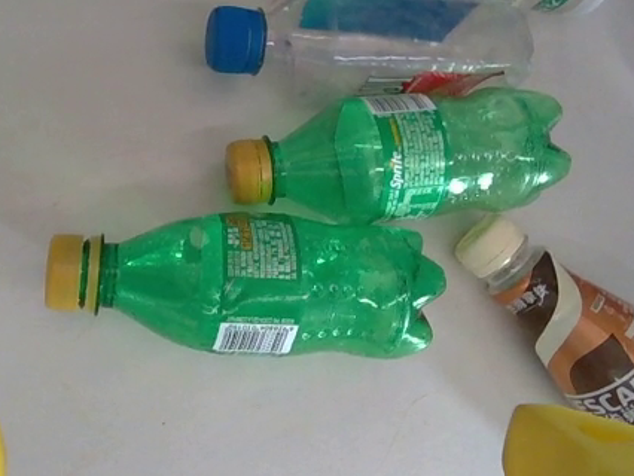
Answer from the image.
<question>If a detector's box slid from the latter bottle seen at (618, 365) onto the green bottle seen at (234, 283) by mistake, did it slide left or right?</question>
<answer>left</answer>
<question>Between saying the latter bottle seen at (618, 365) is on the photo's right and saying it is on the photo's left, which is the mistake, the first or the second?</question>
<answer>the second</answer>
